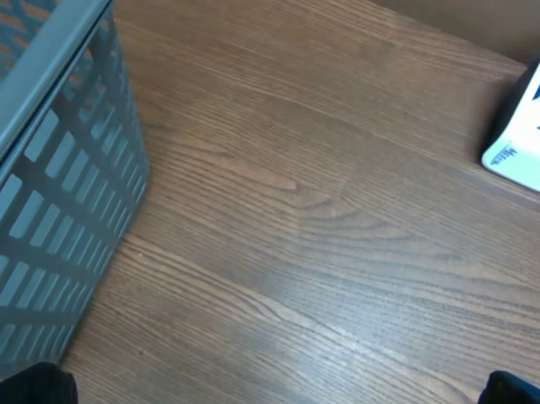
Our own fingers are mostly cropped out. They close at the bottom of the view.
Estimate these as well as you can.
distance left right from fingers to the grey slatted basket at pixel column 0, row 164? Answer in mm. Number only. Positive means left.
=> +103
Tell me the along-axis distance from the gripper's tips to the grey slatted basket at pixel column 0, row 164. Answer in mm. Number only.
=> 87
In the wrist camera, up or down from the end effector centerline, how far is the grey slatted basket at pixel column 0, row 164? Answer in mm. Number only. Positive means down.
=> -27
